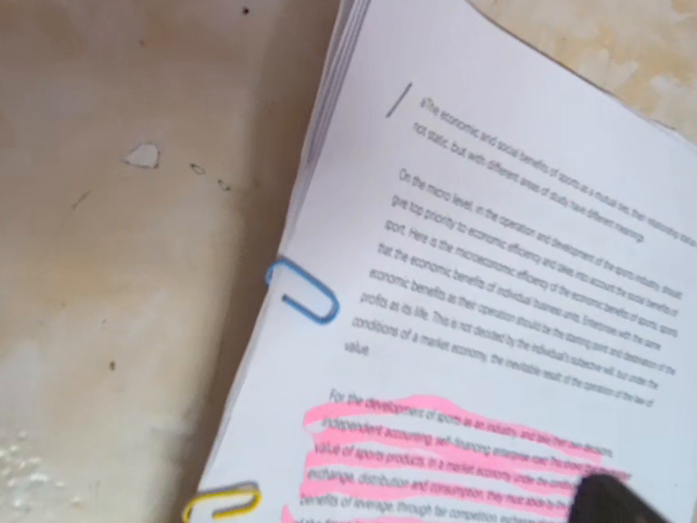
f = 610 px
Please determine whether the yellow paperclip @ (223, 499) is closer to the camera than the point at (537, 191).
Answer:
yes
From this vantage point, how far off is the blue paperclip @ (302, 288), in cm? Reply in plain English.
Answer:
Relative to the camera, the blue paperclip @ (302, 288) sits at a depth of 16.0cm.
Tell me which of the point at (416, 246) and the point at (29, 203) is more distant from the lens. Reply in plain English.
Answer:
Of the point at (416, 246) and the point at (29, 203), the more remote from the camera is the point at (416, 246).
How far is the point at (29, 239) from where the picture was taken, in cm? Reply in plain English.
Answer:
The scene depth at the point at (29, 239) is 12.2cm.
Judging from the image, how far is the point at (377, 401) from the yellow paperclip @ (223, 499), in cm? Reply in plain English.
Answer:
The point at (377, 401) and the yellow paperclip @ (223, 499) sit about 4.8cm from each other.
